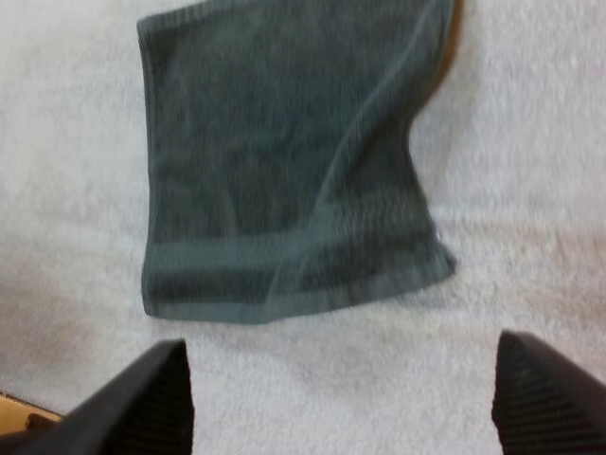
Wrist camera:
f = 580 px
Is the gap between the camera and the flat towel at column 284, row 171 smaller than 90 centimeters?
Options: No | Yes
Yes
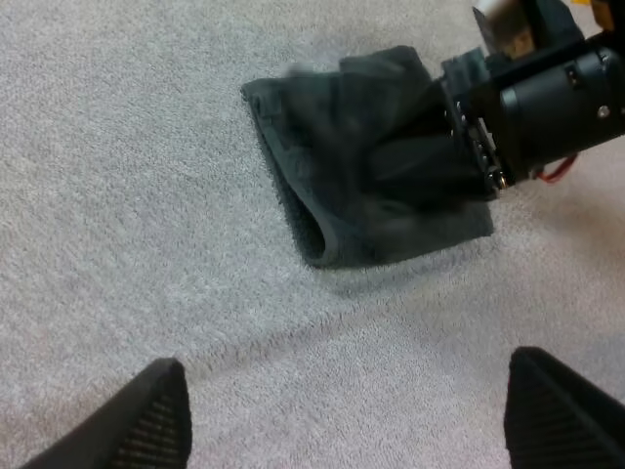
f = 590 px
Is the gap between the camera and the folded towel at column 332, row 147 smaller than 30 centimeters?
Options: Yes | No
No
